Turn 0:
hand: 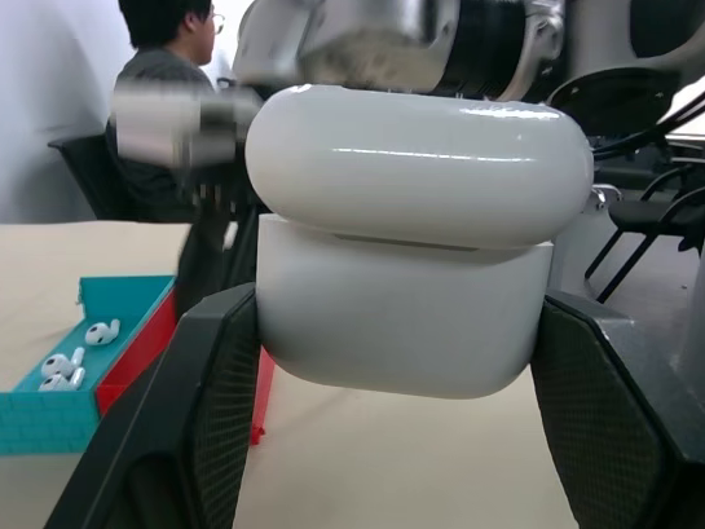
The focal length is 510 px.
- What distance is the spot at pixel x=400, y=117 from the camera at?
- Roughly 76 millimetres.
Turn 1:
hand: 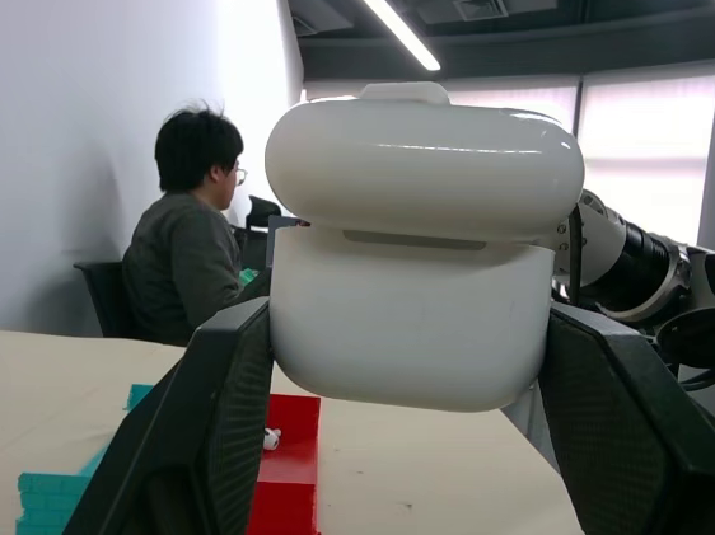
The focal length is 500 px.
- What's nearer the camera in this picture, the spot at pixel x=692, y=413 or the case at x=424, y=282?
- The spot at pixel x=692, y=413.
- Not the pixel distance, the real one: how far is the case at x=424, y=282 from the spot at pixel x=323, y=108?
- Roughly 33 millimetres.
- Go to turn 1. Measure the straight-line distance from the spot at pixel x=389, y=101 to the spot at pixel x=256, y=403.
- Roughly 55 millimetres.
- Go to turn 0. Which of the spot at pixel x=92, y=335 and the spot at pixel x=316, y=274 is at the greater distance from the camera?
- The spot at pixel x=92, y=335.
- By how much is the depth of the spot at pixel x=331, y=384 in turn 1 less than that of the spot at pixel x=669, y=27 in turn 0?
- 150 millimetres.
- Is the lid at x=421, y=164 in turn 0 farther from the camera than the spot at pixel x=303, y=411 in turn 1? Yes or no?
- No.
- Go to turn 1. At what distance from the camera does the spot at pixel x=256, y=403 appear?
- Roughly 85 millimetres.
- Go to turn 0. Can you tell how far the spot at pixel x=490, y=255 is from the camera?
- Roughly 81 millimetres.
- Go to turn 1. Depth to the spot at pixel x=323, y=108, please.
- Roughly 81 millimetres.
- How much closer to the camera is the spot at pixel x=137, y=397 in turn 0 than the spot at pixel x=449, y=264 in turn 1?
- 21 millimetres.
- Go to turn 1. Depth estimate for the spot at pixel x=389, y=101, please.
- Roughly 82 millimetres.
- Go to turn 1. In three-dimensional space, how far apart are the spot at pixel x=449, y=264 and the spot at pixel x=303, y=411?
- Roughly 341 millimetres.
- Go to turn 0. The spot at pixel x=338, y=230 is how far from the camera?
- Roughly 81 millimetres.
